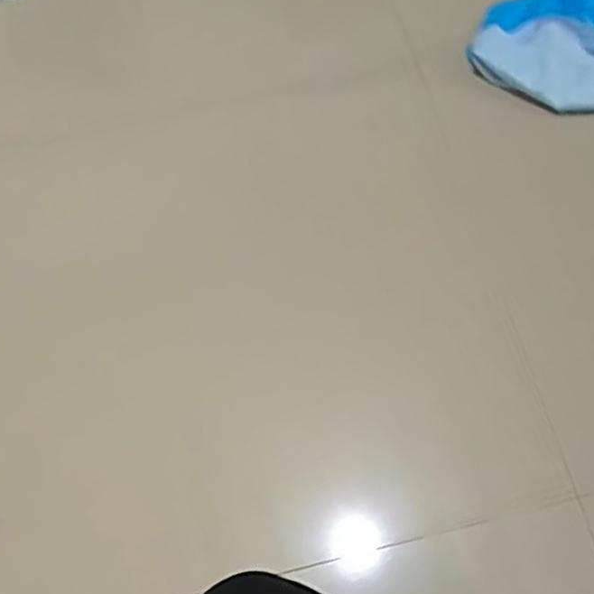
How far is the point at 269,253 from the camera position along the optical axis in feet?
2.819

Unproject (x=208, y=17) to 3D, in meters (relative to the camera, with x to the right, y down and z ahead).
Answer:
(-0.120, -0.393, 1.018)

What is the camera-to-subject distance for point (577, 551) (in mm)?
609

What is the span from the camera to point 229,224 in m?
0.868

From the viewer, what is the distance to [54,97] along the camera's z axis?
977mm

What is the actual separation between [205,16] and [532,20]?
455mm

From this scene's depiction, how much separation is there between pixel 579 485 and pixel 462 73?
1.741 feet

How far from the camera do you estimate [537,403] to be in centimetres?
68.4

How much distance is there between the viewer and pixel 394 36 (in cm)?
93.0

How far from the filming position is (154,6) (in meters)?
1.031

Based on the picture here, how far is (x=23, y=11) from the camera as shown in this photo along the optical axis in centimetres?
102.9

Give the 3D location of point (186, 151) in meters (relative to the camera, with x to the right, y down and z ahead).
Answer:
(-0.142, -0.189, 0.930)

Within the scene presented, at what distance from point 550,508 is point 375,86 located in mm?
572

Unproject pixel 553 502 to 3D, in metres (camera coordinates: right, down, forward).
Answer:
(0.256, 0.205, 0.636)

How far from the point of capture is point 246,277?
2.767ft

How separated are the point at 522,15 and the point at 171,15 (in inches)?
19.23
